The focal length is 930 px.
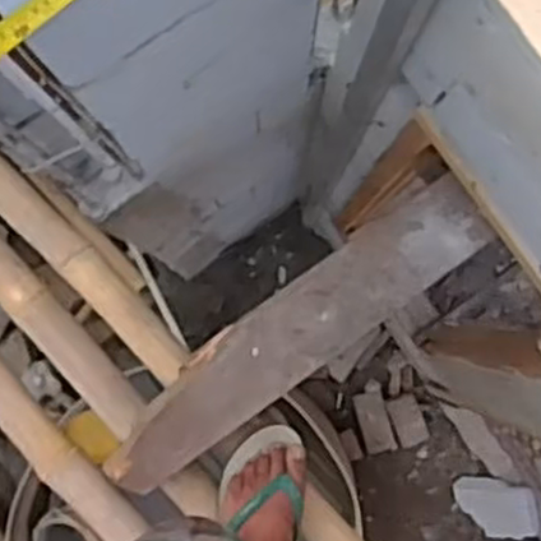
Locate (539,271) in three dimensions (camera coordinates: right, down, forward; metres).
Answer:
(0.351, 0.002, 1.188)

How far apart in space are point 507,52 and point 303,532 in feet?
2.61

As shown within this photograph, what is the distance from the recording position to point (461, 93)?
1044 millimetres

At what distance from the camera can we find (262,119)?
1612 millimetres

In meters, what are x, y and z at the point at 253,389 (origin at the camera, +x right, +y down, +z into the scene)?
(-0.023, 0.167, 1.330)

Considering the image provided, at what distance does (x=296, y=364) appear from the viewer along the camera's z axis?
1.33 m

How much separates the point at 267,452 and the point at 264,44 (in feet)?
1.91

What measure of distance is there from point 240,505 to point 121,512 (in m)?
0.17

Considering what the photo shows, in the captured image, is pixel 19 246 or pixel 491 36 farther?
pixel 19 246

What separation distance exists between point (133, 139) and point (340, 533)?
643mm

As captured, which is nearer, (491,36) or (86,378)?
(491,36)

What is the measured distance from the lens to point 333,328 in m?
1.32

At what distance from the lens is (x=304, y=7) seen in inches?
46.26

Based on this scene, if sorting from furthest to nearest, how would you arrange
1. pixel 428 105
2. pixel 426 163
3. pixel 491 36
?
pixel 426 163
pixel 428 105
pixel 491 36

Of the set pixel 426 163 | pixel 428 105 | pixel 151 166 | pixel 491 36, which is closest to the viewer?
pixel 491 36

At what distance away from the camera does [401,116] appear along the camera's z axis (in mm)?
1415

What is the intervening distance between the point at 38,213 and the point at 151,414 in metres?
0.34

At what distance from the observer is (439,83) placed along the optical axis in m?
1.10

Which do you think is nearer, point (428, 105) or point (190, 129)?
point (428, 105)

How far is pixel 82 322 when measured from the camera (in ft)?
4.72

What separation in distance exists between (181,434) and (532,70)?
76.0cm

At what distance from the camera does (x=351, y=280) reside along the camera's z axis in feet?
4.40

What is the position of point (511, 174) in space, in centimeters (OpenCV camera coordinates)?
(28.5, -11.3, 107.2)
